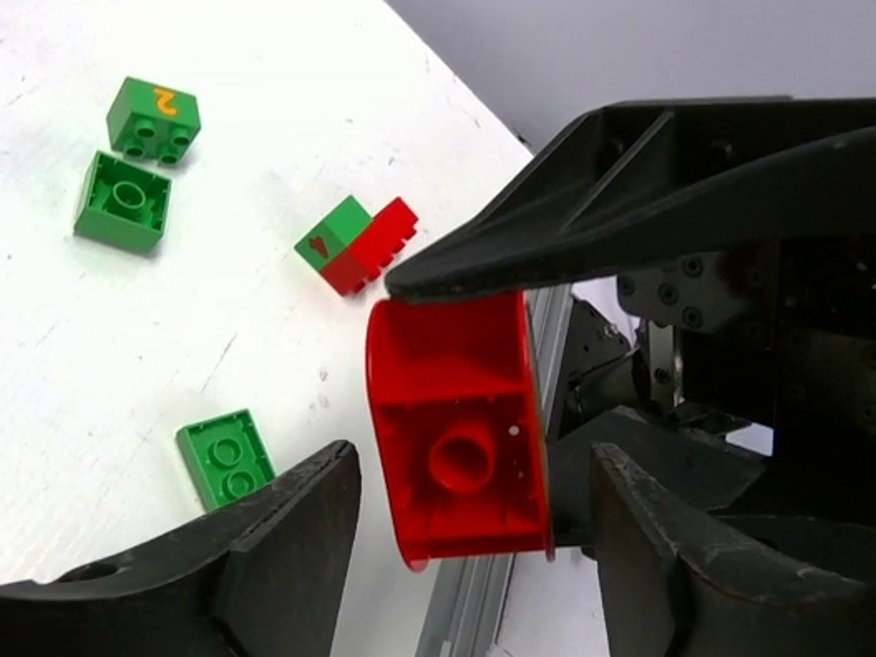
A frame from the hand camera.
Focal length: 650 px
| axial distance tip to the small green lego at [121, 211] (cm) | 15.6 |
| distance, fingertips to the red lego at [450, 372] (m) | 0.027 |
